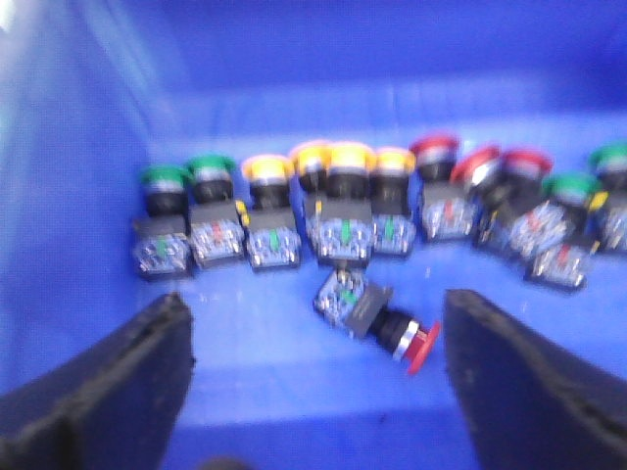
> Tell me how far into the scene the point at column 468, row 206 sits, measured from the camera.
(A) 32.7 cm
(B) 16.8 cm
A
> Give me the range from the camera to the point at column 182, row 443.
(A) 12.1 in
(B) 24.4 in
A
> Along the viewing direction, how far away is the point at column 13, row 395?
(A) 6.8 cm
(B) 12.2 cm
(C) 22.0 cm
A
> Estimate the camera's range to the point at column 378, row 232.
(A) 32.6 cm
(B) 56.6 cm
A
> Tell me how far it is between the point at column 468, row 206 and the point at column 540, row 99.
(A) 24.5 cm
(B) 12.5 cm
B
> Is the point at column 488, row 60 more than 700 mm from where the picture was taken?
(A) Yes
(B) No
B
